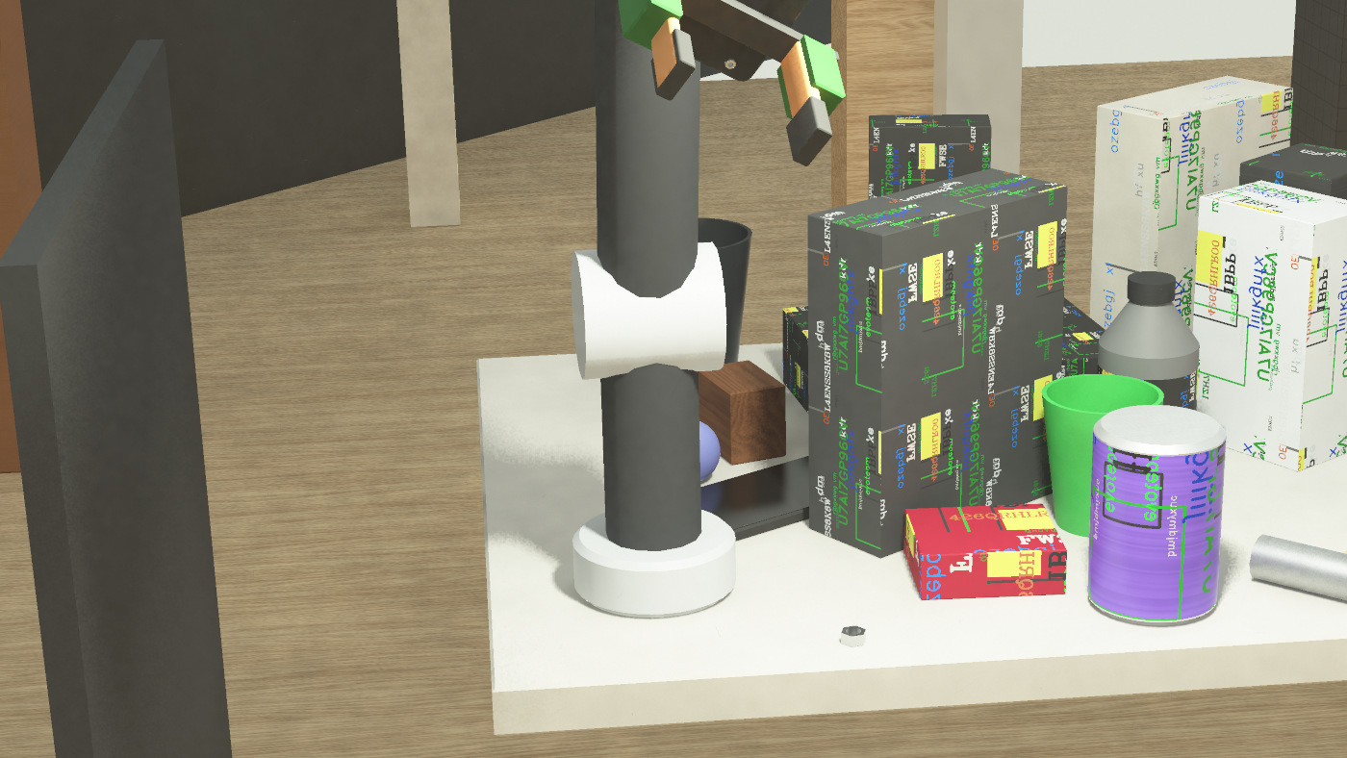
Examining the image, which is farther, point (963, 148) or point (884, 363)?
point (963, 148)

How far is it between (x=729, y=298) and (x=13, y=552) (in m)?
1.857

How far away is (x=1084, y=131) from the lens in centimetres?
548.8

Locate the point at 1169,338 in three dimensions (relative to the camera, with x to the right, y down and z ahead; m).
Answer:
(0.312, -0.026, 1.500)

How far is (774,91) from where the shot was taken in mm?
5962

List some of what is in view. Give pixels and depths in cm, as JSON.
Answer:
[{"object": "can", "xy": [1156, 514], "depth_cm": 133.2}]

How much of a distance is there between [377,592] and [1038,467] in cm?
173.9

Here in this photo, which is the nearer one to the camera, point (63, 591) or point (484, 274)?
point (63, 591)

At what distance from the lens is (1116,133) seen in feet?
5.647

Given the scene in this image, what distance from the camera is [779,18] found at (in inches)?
41.49

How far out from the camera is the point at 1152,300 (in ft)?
4.924

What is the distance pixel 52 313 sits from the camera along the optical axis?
4.032 ft

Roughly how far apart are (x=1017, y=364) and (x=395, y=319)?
2854 millimetres

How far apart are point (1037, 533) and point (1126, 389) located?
14.0 cm

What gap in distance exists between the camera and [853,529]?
1470 millimetres

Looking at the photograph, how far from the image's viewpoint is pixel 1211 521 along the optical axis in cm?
134.4

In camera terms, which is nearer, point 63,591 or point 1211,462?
point 63,591

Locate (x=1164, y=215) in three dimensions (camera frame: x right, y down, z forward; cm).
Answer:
(35.2, -11.7, 171.1)
